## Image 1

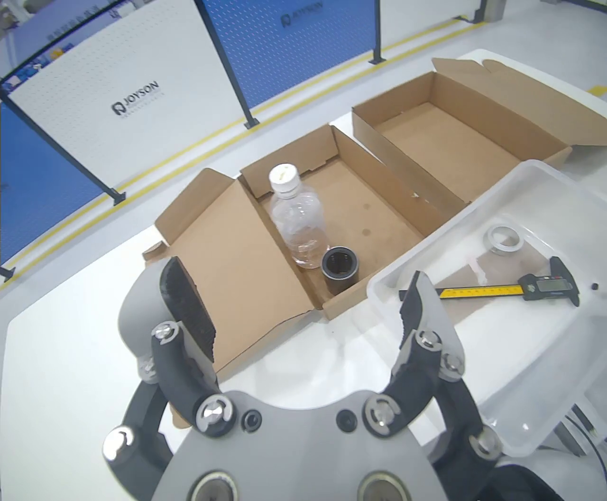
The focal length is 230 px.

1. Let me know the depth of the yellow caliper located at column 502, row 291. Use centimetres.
around 29.4 cm
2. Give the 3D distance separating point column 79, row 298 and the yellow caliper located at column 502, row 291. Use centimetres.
around 80.2 cm
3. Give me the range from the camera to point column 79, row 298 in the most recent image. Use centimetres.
around 48.8 cm
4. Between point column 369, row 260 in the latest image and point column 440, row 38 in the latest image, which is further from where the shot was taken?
point column 440, row 38 in the latest image
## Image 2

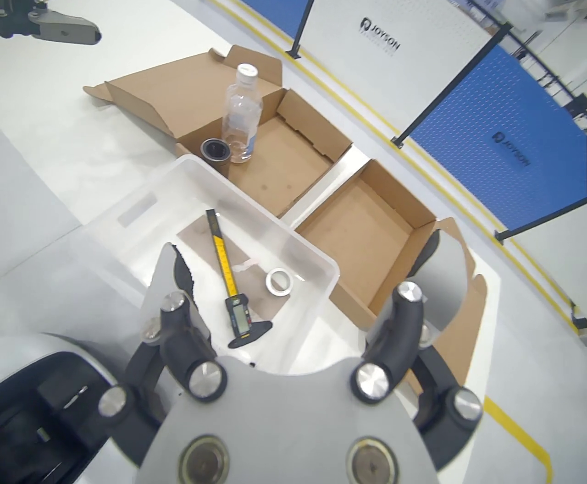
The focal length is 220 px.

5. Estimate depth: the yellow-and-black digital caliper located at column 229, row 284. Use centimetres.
around 35.4 cm
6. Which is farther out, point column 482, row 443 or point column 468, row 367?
point column 482, row 443
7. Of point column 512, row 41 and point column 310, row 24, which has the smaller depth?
point column 512, row 41
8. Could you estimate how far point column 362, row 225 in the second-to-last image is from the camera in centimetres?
around 40.0 cm
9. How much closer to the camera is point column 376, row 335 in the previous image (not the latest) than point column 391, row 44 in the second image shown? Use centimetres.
146.8 cm
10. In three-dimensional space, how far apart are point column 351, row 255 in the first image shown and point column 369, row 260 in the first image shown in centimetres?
around 8.0 cm
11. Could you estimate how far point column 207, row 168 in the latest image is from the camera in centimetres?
around 33.1 cm
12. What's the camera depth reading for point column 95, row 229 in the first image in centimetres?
around 196.8 cm
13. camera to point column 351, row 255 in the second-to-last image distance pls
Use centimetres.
around 30.3 cm
